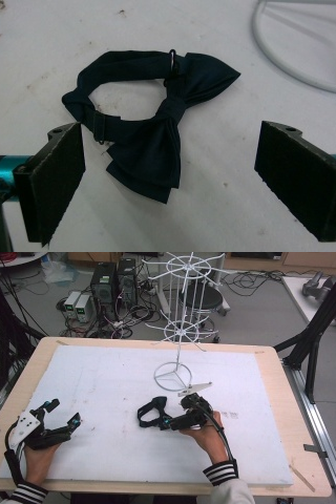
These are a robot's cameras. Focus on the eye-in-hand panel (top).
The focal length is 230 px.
point 249,49 depth (millimeters): 199
depth at point 85,231 (millimeters): 139
estimated depth of point 270,232 (millimeters): 137
direct distance point 62,224–point 265,129 (millimeters): 132
straight-line distance point 42,206 to point 85,231 (millimeters): 87
nearer item, point 42,206 vs point 72,82: point 42,206
